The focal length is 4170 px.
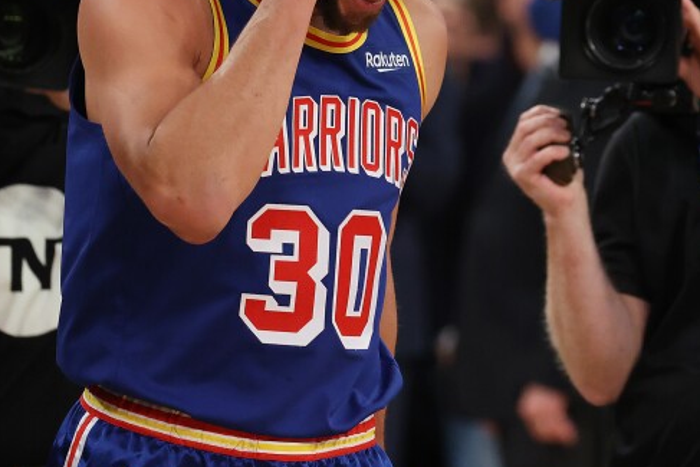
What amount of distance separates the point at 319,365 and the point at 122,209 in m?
0.38

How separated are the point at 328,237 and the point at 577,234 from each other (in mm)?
1110

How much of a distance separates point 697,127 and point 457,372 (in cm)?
506

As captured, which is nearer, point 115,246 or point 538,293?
point 115,246

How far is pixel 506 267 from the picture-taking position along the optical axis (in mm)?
12012

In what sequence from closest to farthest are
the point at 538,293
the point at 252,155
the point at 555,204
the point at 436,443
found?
the point at 252,155
the point at 555,204
the point at 538,293
the point at 436,443

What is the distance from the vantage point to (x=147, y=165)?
5890 mm

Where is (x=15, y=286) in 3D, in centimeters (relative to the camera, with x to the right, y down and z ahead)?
(-62, 10, 770)

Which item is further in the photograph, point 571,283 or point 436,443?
point 436,443

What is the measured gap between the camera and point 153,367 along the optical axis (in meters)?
6.22

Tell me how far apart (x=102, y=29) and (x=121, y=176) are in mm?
279

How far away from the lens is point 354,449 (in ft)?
21.1

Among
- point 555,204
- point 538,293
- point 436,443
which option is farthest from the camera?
point 436,443

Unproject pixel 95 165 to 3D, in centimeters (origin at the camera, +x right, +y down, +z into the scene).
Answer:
(-39, -10, 638)

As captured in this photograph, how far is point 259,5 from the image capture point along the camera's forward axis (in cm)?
621

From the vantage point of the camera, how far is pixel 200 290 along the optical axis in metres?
6.21

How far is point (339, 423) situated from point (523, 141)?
3.66ft

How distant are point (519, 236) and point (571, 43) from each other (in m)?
4.64

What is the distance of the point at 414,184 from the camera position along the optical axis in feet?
43.8

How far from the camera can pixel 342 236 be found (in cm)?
633

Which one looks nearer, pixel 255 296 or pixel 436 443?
pixel 255 296

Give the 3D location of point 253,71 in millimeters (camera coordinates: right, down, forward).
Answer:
(-136, -230, 5890)

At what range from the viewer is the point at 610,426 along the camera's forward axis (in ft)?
26.7
